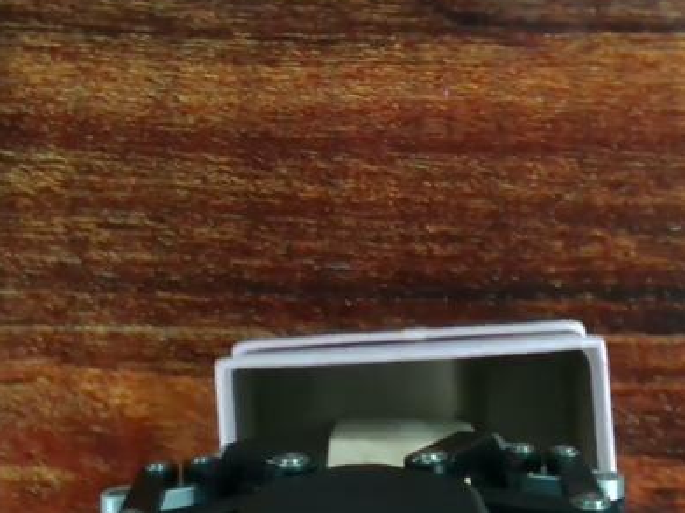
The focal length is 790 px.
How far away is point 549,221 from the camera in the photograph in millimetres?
374

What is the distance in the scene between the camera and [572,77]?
376 mm

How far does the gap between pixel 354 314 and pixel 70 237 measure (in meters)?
0.141

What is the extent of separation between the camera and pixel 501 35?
378mm

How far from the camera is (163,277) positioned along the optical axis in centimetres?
38.1

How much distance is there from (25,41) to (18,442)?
7.55 inches

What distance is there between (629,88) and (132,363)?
271mm

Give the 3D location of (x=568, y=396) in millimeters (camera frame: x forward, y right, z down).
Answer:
(357, 102, 63)

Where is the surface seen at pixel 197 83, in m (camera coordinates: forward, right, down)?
(0.383, -0.070, -0.084)

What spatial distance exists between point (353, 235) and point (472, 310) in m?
0.067

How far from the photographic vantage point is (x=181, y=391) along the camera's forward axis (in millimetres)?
379

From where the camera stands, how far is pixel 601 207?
37.3 centimetres

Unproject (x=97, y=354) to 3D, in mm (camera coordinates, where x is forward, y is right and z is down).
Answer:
(381, -116, 47)

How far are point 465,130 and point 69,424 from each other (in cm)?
23.4

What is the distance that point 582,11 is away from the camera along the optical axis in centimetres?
37.6

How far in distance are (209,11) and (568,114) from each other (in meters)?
0.180

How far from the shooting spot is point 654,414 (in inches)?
14.54

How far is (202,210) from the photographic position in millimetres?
381
